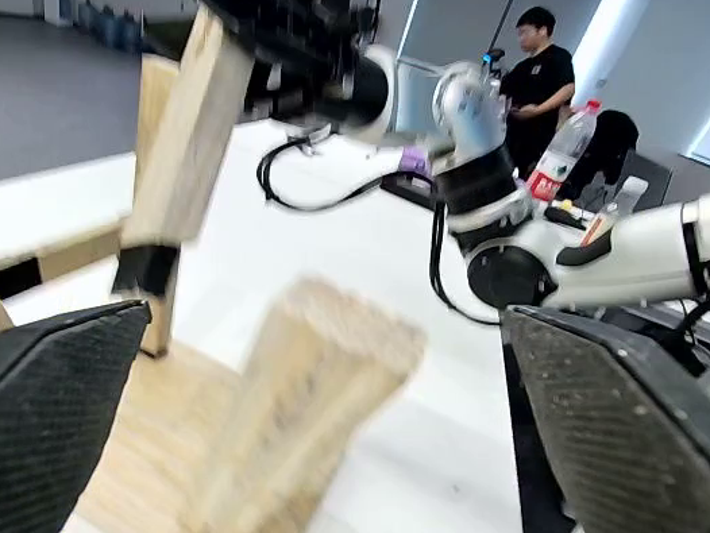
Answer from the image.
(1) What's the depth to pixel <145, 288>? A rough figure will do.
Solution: ~22 centimeters
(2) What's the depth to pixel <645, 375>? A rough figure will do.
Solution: ~6 centimeters
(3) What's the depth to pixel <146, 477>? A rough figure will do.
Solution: ~26 centimeters
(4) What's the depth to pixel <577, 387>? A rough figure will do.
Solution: ~7 centimeters
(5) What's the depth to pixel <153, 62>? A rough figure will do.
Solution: ~26 centimeters
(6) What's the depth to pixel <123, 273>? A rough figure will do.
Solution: ~22 centimeters
